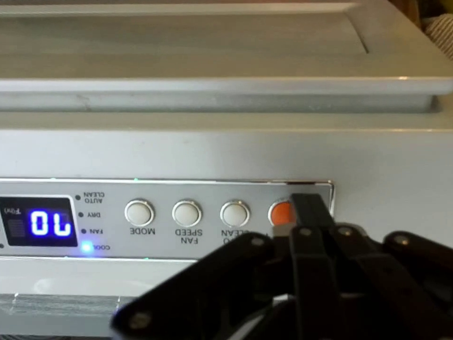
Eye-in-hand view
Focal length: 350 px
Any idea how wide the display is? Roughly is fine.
Around 4 centimeters
